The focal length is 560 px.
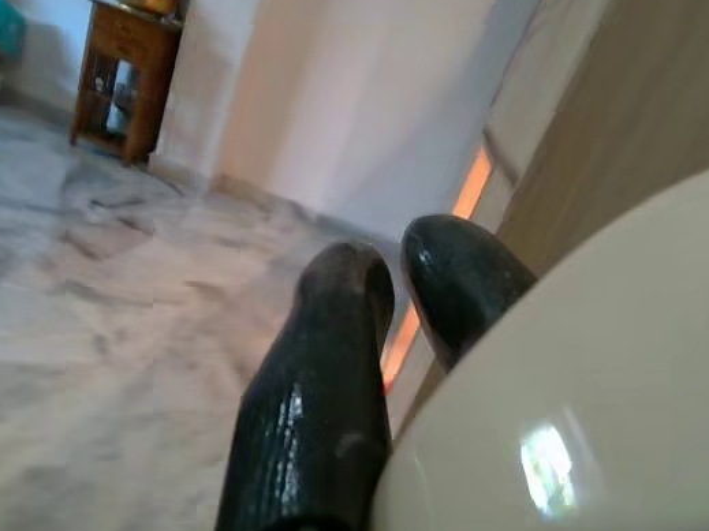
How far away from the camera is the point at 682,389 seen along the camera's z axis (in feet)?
0.184

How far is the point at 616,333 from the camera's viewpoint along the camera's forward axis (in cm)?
6.3

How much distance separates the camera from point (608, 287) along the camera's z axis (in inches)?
2.62

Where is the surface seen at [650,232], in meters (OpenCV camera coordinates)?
(0.035, -0.004, 0.068)

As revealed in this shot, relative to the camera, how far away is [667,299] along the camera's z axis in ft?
0.200

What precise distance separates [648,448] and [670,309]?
1.5 cm

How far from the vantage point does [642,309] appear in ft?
0.204

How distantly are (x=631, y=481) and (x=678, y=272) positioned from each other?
2.3 cm

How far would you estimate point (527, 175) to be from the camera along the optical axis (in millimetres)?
726

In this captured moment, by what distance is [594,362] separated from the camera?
0.208 ft

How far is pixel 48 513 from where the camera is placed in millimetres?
888

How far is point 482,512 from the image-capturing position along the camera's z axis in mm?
66

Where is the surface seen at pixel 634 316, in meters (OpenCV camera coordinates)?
(0.031, 0.006, 0.062)

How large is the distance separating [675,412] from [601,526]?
0.044 ft

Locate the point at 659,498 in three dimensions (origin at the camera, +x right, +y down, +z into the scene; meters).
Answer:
(0.029, 0.022, 0.054)

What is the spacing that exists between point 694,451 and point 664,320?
13 mm
